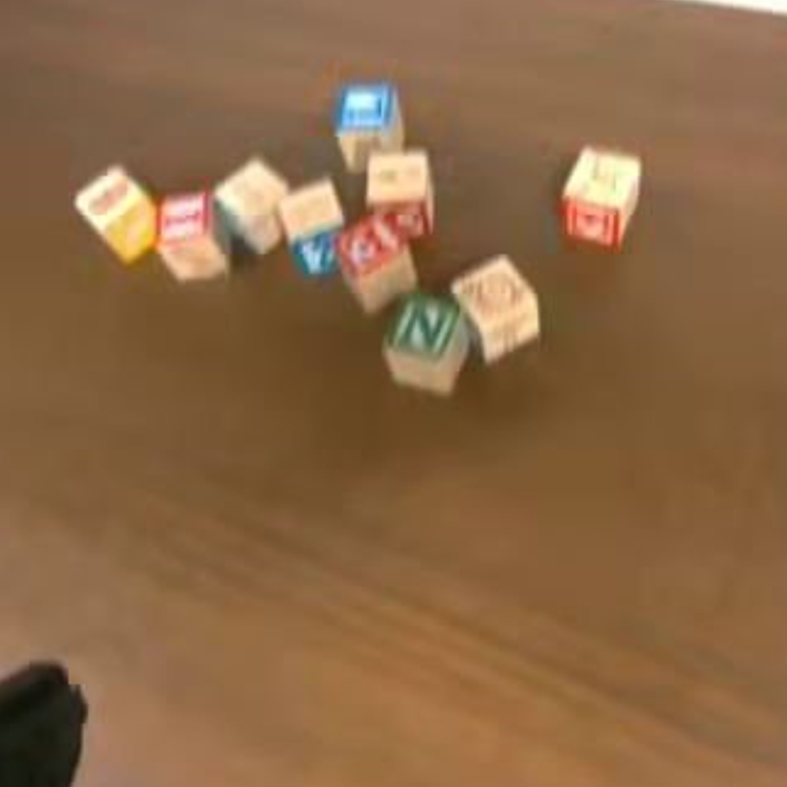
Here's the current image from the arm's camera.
### 1.5 cm: is the pale block seen at column 600, row 199 wider than that? (Y/N)
Y.

### Let me know the depth of the pale block seen at column 600, row 199. I need it in cm. Leave out the unit.
38.5

### Which of the two, the green block seen at column 426, row 336 or the blue block seen at column 367, row 111, is further from the camera?
blue block

### Straight-line distance, the blue block seen at column 367, row 111 to the green block seen at column 426, row 336? I need it in cm. Leave out the unit.
15.2

